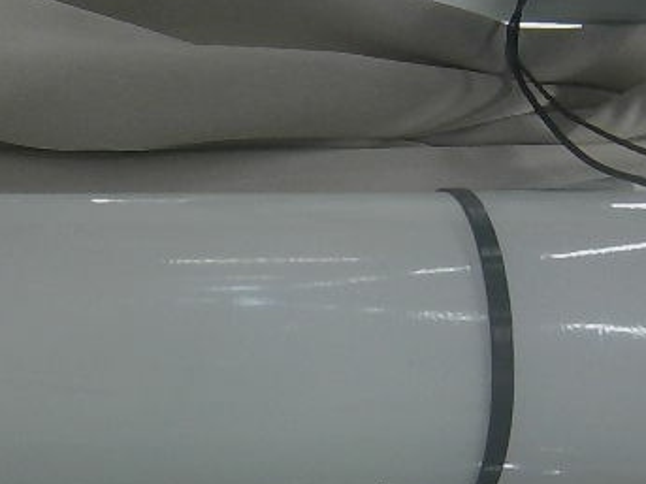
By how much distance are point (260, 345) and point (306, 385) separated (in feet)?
0.063

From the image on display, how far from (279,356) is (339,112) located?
438 mm

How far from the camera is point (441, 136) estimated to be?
2.444ft

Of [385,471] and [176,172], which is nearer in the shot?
[385,471]

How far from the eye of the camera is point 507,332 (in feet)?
0.946

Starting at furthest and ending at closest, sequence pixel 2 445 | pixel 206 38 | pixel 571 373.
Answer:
pixel 206 38 → pixel 571 373 → pixel 2 445

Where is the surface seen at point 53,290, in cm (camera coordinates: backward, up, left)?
(-27.1, -1.5, 8.6)

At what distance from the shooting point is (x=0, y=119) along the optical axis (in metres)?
0.599

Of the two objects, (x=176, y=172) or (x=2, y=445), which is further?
(x=176, y=172)

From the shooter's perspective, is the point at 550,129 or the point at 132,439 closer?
the point at 132,439

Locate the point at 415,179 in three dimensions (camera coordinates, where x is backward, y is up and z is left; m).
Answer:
(-0.707, 0.049, -0.072)

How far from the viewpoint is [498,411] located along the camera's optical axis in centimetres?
28.8

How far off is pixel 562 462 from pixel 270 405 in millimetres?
103

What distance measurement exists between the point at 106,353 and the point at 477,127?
1.762 ft

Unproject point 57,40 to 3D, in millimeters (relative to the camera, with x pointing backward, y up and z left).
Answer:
(-613, 143, 187)

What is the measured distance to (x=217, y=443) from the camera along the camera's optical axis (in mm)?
277

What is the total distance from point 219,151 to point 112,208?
1.229ft

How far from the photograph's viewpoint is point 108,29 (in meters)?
0.642

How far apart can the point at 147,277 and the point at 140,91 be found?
37.4 centimetres

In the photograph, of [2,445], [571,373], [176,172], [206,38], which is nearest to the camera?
[2,445]

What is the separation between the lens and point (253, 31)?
708 mm

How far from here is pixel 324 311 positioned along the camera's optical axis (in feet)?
0.922

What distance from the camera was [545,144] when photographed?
74.6 cm
